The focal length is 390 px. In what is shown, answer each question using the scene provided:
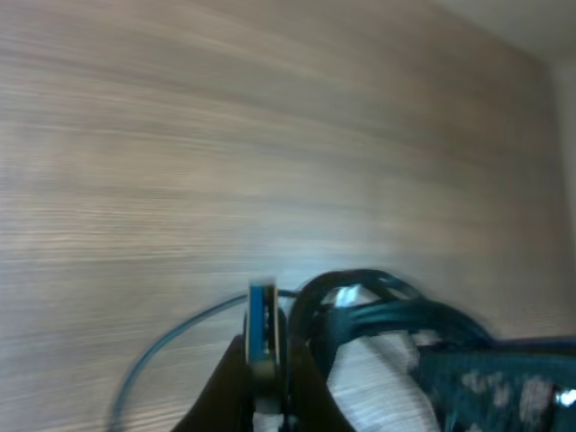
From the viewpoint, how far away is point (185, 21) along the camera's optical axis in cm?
37.1

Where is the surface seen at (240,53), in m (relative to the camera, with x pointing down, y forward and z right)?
(-0.169, 0.402, -0.050)

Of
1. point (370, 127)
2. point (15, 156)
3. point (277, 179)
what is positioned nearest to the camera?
point (15, 156)

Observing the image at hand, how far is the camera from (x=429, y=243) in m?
0.539

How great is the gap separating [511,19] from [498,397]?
706 millimetres

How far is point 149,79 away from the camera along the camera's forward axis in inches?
13.52

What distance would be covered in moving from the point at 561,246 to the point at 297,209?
62.3 centimetres

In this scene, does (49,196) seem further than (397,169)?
No

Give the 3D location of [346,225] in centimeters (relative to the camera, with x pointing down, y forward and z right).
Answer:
(1.1, 45.7, 6.7)

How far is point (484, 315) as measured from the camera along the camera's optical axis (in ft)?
1.946

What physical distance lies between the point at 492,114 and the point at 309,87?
0.396m

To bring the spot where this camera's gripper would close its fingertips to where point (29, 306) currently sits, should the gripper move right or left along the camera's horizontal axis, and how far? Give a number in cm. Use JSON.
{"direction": "left", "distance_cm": 18.3}

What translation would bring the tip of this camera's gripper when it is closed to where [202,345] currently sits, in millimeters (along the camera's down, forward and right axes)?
(81, 247, -71)

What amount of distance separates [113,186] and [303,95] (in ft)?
0.770

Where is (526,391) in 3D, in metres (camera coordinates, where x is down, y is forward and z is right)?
(0.079, 0.178, 0.107)

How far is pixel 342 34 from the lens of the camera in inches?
19.38

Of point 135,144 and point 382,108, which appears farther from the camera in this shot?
point 382,108

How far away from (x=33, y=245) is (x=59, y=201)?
0.125ft

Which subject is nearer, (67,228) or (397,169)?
(67,228)

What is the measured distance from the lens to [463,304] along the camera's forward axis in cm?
56.8

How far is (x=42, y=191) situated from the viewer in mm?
285

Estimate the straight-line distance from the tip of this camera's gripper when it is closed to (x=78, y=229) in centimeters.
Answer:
25.7

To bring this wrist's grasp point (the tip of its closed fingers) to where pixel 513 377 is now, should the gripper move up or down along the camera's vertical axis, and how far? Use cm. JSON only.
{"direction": "down", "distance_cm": 4.0}

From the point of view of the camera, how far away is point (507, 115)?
2.316ft

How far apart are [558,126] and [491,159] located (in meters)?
0.290

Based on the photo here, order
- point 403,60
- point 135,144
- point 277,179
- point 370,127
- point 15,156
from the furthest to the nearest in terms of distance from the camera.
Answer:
1. point 403,60
2. point 370,127
3. point 277,179
4. point 135,144
5. point 15,156

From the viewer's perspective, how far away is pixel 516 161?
2.316ft
